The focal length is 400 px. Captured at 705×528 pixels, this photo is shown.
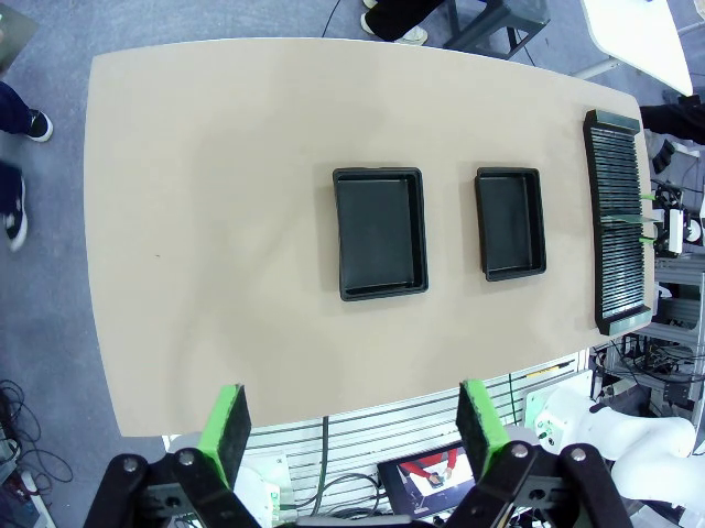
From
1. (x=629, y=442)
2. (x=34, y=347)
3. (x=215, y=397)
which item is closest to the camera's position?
(x=215, y=397)

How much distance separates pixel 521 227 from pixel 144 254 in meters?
0.63

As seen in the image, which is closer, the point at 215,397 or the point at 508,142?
the point at 215,397

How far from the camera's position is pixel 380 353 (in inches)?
24.32

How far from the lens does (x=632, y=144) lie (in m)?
0.74

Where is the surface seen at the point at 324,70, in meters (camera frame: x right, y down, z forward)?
(-0.044, -0.307, 0.561)

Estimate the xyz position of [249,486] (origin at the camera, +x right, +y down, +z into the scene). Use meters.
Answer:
(-0.197, 0.415, 0.658)

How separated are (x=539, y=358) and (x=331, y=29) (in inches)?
56.24

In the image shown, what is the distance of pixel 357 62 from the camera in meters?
0.57

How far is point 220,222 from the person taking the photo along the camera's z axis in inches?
21.15

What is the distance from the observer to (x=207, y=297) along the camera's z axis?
0.54m

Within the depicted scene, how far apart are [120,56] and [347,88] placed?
36.4 centimetres

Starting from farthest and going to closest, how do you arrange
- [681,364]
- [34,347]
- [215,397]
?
[681,364], [34,347], [215,397]

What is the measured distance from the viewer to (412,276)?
62.1 centimetres

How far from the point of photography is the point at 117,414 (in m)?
0.51

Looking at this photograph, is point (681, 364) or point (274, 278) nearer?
point (274, 278)

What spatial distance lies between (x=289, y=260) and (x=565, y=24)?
93.14 inches

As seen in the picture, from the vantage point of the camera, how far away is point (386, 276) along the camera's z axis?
610 mm

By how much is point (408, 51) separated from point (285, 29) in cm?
103.4

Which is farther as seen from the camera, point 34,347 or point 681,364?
point 681,364

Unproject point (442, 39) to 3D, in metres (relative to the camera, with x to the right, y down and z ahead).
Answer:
(0.404, -1.041, 1.554)

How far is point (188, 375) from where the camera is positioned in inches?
21.19

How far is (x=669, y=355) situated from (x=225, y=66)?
8.107ft
